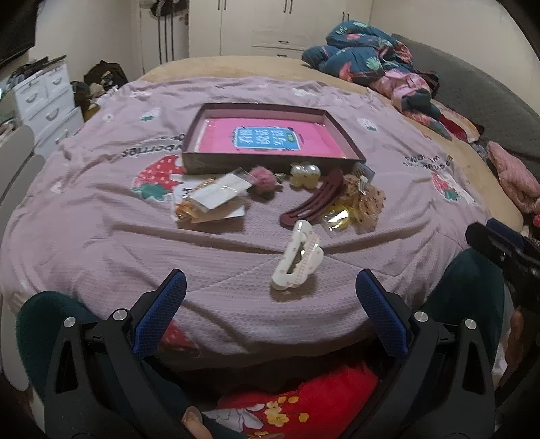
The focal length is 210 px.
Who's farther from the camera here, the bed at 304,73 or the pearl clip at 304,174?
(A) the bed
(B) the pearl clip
(A)

